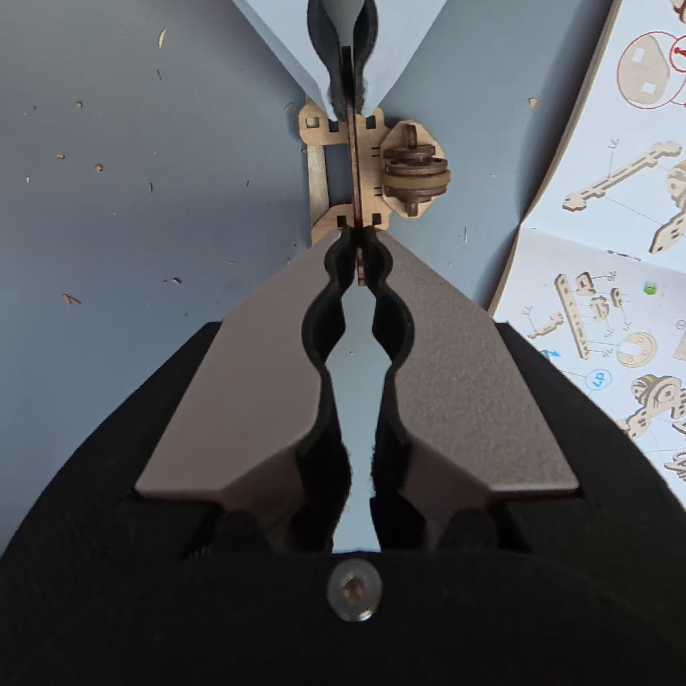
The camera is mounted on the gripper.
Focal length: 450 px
<question>Find the distance between pixel (15, 405) and the model at (368, 172).</question>
<answer>0.175 m</answer>
<question>Find the distance between pixel (137, 157) and pixel (131, 371).</question>
<answer>0.085 m</answer>
<question>Find the distance between pixel (230, 7) and pixel (31, 137).</question>
<answer>0.081 m</answer>
<question>Find the distance between pixel (111, 312) and pixel (138, 395).</question>
<answer>0.113 m</answer>
<question>depth from camera for the model at (368, 172)</question>
<answer>0.146 m</answer>
<question>Estimate the camera's range to pixel (137, 157).</question>
<answer>0.152 m</answer>
